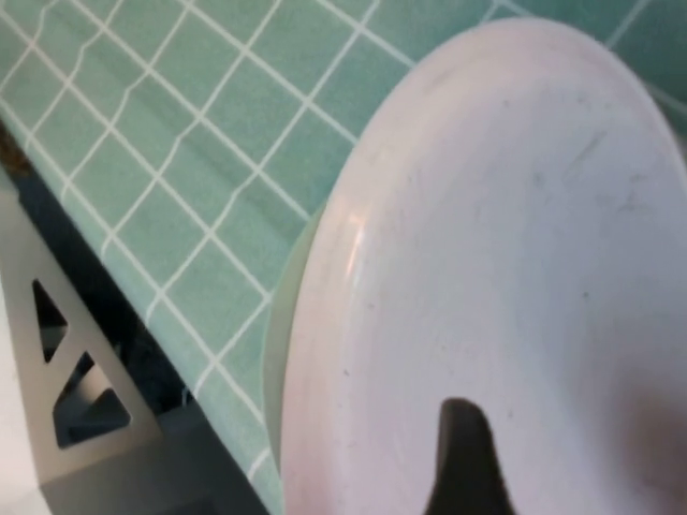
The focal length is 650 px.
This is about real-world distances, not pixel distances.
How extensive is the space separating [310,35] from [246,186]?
8.6 cm

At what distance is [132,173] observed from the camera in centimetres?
40.1

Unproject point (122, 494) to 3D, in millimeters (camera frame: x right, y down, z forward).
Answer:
(-175, 189, 539)

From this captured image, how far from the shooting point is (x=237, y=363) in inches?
13.59

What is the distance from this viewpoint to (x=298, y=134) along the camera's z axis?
1.108 ft

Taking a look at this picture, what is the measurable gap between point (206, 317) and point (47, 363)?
24.4 cm

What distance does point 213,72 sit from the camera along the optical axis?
0.37 meters

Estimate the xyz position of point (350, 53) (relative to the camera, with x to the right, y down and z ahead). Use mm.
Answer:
(8, -107, 328)

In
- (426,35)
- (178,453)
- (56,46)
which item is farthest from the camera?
(178,453)

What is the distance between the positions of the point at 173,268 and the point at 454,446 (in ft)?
1.00

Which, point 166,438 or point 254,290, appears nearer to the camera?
point 254,290

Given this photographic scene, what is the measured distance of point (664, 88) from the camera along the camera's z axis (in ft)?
0.86

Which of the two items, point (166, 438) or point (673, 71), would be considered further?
point (166, 438)

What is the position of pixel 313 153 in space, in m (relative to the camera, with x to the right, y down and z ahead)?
(-0.011, -0.057, 0.331)

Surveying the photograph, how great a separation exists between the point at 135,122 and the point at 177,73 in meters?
0.04

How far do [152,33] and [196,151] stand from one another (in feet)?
0.29

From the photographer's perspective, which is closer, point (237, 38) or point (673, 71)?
point (673, 71)

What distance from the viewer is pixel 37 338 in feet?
1.69

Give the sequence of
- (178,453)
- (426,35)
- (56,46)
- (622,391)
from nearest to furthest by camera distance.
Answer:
(622,391), (426,35), (56,46), (178,453)

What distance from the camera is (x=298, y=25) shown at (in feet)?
1.14

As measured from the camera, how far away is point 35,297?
0.52 metres

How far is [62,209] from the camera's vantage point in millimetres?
481

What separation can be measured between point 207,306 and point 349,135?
120 millimetres
